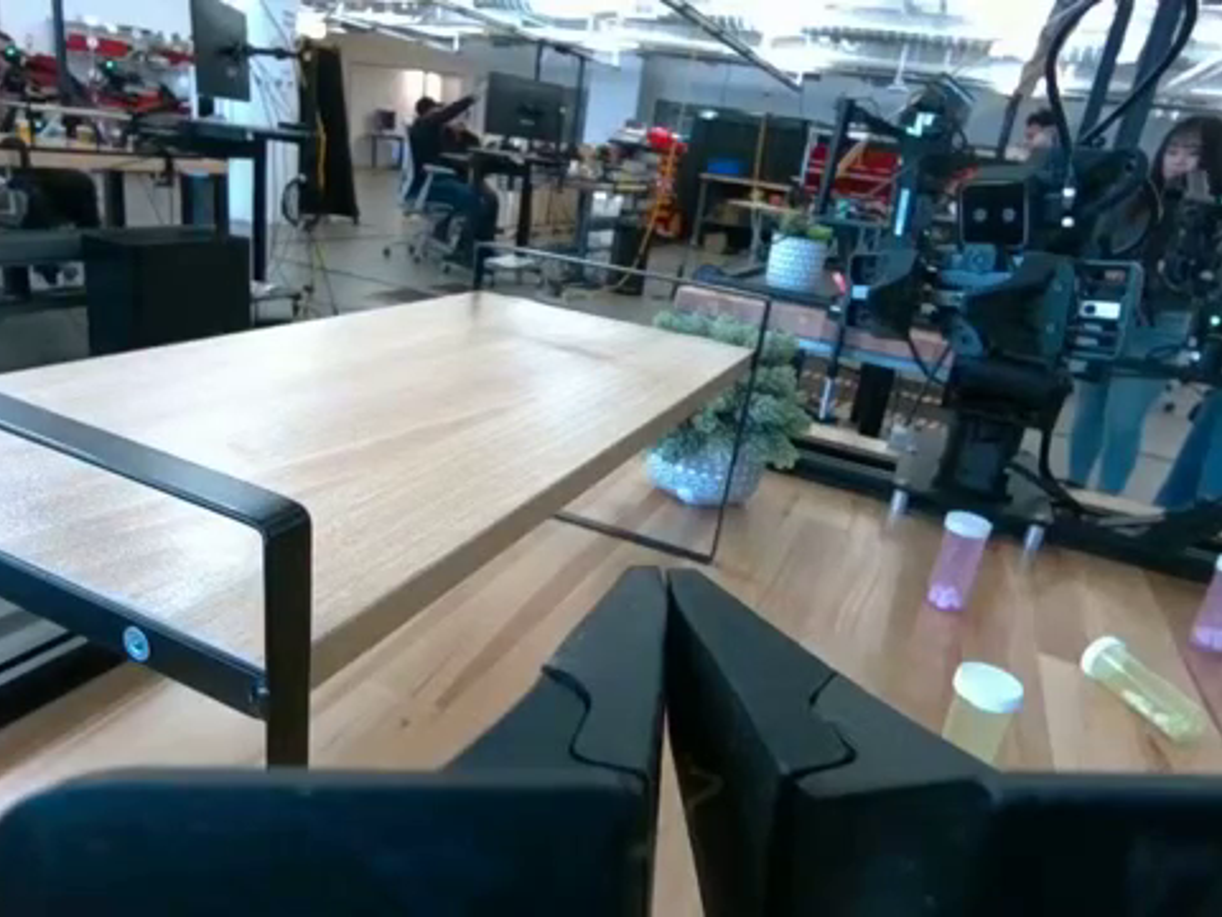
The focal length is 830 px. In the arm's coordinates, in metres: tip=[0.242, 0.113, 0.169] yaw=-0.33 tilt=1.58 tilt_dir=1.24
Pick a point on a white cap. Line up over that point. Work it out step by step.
White cap: pixel (994, 691)
Spot straight below the gripper: (625, 893)
Gap right in the image ≈ 0.170 m
Gap up in the image ≈ 0.195 m
Image right, in the arm's axes = (cos(yaw), sin(yaw)) = (cos(-0.33), sin(-0.33)) = (0.946, -0.324)
Image up, in the arm's axes = (-sin(yaw), cos(yaw)) = (0.324, 0.946)
Move = gap right × image right + gap up × image up = 0.170 × (0.946, -0.324) + 0.195 × (0.324, 0.946) = (0.224, 0.129) m
Target = tip + move = (0.242, 0.113) + (0.224, 0.129) = (0.466, 0.242) m
Distance to move = √(0.224² + 0.129²) = 0.258 m
Lined up to begin with (within 0.02 m)? 0.258 ≥ 0.02, so no
